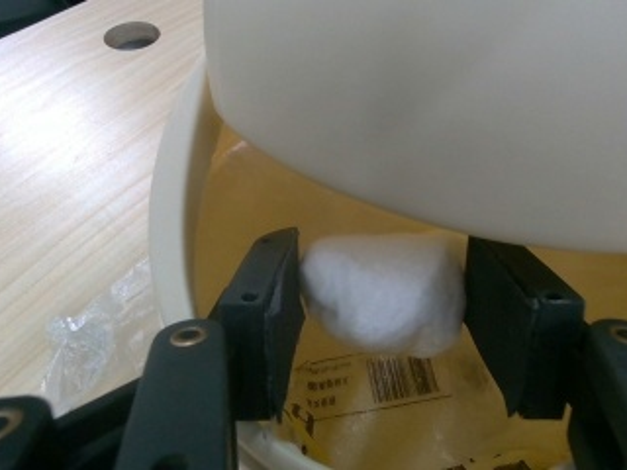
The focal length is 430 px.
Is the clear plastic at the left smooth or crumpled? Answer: Crumpled.
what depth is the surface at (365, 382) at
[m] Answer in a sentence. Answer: The surface at (365, 382) sits about 0.220 m away.
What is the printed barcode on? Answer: The barcode is on a yellowish surface inside the white-rimmed container.
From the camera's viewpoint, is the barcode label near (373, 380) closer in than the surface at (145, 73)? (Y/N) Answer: Y.
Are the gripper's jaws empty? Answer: No, they are holding a soft white wad.
